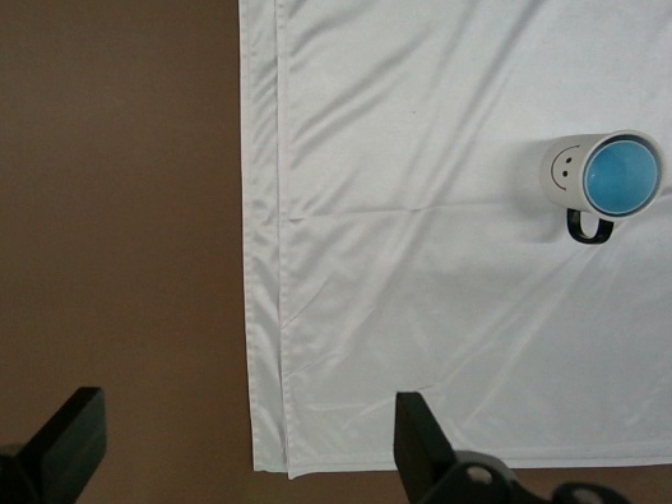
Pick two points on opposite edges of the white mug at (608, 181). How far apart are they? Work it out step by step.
Physical size: about 10.0 cm
Edge pixels: (580, 136), (630, 216)
Size in the image = sqrt((630 - 580)^2 + (216 - 136)^2) = 94 px
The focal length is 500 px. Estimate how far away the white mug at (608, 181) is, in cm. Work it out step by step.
Distance from the camera = focal length * physical size / size in the image = 500 * 10.0 / 94 = 53.2 cm
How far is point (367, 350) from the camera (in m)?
0.626
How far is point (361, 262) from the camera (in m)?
0.606
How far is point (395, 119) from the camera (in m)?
0.578
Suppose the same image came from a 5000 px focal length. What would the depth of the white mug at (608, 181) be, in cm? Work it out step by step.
Distance from the camera = focal length * physical size / size in the image = 5000 * 10.0 / 94 = 531.9 cm
